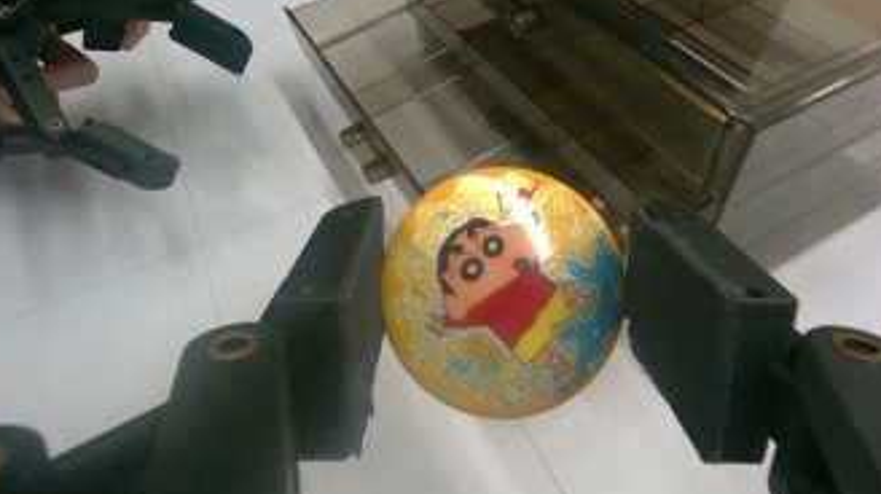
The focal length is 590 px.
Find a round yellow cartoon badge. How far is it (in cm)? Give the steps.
Location: (500, 272)
Endpoints: (502, 167), (502, 417)
Size in pixels = 417 − 167 = 250 px
Physical size ≈ 3.8 cm
Depth = focal length × physical size / size in pixels = 590 × 3.8 / 250 = 9.0 cm
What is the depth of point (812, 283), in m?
0.24
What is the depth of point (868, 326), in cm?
22.3
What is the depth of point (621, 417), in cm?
20.9
